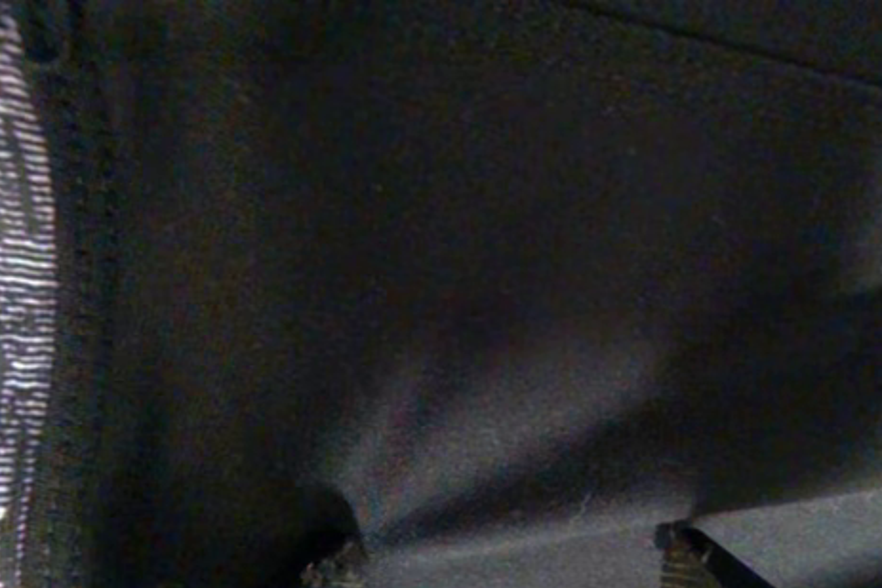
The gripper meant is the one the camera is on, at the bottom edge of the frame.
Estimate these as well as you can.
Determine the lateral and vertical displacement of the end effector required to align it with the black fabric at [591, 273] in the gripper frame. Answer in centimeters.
Right 1.1 centimeters, up 4.4 centimeters.
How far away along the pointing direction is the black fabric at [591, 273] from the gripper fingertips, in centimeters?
0.8 centimeters.
